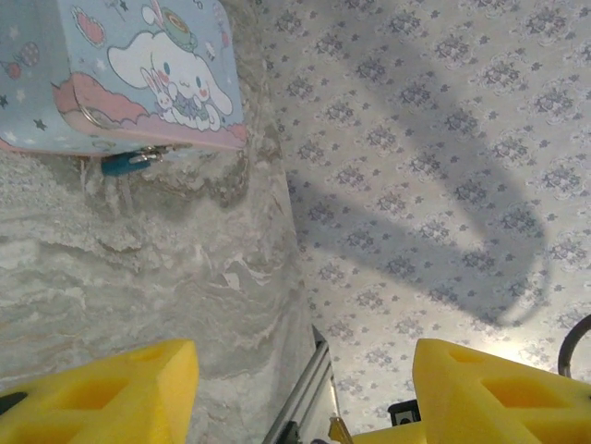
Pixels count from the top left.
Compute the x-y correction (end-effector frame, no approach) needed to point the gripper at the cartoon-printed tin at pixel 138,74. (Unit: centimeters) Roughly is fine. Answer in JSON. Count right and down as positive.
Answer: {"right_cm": -10, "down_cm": -6}
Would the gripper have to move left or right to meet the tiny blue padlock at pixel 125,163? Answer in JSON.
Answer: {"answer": "left"}
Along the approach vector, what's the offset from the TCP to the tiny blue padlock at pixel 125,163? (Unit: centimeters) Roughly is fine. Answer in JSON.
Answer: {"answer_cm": 18}
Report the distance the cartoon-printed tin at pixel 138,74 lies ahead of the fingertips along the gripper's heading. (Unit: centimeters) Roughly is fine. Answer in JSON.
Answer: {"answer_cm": 16}
